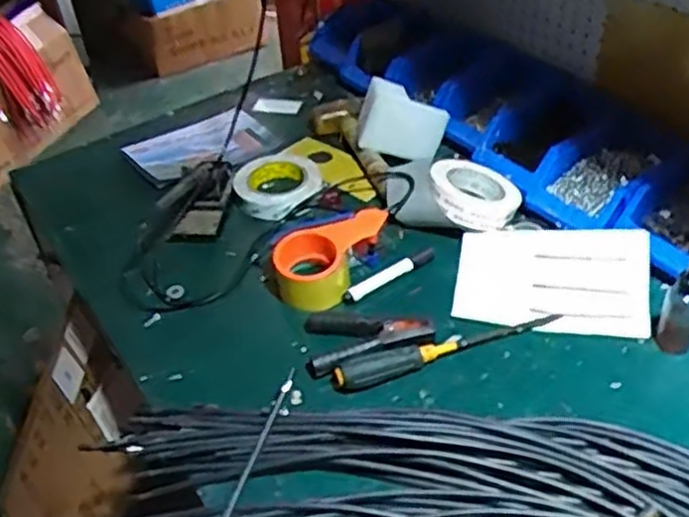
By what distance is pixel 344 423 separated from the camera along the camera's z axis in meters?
0.698

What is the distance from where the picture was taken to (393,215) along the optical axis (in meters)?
0.931

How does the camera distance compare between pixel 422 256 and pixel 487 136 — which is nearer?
pixel 422 256

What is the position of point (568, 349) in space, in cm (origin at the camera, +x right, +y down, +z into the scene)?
(23.7, 9.7, 78.0)

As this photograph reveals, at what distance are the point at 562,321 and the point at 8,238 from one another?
4.956ft

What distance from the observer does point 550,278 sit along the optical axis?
86.4 cm

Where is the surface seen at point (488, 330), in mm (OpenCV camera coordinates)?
(158, 79, 806)

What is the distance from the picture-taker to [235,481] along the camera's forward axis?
0.680 metres

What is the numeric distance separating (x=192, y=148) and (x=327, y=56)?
317mm

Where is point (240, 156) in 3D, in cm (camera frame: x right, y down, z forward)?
(-14.9, -14.7, 106.1)

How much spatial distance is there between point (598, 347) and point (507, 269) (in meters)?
0.146

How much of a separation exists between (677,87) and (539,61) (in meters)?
0.209

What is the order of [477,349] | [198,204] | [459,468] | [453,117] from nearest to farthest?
[459,468] < [477,349] < [198,204] < [453,117]

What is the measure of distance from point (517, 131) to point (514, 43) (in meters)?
0.127

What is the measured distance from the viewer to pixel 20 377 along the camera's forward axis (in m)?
1.674

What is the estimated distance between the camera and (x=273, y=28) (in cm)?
203.1

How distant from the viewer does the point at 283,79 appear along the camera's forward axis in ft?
4.135

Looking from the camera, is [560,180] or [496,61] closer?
[560,180]

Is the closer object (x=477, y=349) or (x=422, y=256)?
(x=477, y=349)

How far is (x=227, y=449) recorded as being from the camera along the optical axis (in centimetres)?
69.8

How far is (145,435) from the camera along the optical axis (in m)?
0.711

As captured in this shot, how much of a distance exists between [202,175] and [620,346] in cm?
54.5

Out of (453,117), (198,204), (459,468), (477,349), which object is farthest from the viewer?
(453,117)
